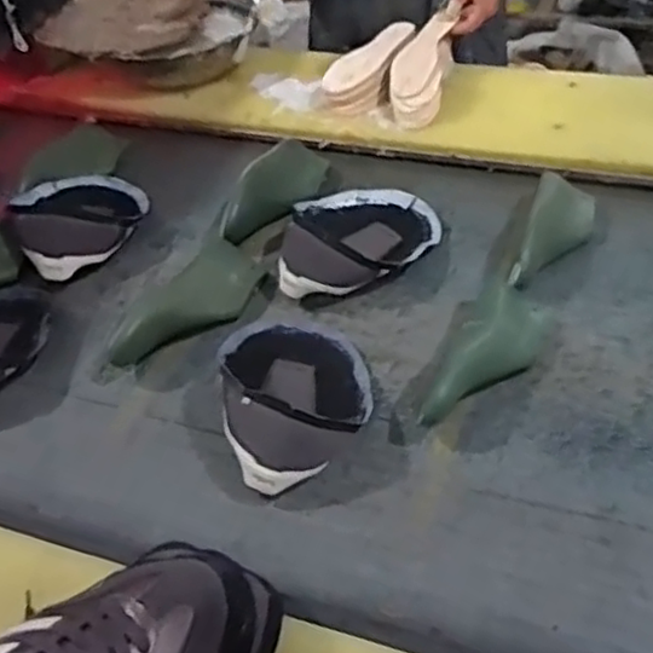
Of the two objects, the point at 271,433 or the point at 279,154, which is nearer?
the point at 271,433

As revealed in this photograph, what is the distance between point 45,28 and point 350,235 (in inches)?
30.81

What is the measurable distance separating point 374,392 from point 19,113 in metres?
0.958

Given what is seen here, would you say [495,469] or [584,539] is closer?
[584,539]

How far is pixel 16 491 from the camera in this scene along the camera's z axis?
82.8 cm

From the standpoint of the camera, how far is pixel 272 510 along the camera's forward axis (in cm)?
76.4

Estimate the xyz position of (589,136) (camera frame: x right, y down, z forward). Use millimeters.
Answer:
(412, -296, 1182)

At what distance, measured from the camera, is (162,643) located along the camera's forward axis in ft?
1.701

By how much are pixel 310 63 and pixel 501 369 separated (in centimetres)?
86.7

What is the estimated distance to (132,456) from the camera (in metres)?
0.850

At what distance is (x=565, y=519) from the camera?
69.9 centimetres

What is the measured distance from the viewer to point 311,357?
89.2 cm

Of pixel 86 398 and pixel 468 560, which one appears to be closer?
pixel 468 560

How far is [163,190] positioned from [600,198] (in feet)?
2.180

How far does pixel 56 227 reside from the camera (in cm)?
103.4

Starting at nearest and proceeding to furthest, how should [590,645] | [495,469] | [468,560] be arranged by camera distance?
[590,645], [468,560], [495,469]

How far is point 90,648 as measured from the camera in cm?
50.1

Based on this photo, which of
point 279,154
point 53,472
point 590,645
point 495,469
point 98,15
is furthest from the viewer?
point 98,15

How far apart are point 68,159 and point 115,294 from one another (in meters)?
0.338

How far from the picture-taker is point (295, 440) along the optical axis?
2.455 feet

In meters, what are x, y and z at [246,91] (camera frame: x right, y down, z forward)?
(-0.133, -0.403, 1.371)

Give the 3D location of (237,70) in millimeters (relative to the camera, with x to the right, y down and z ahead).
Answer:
(-155, -460, 1441)

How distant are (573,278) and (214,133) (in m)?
0.655
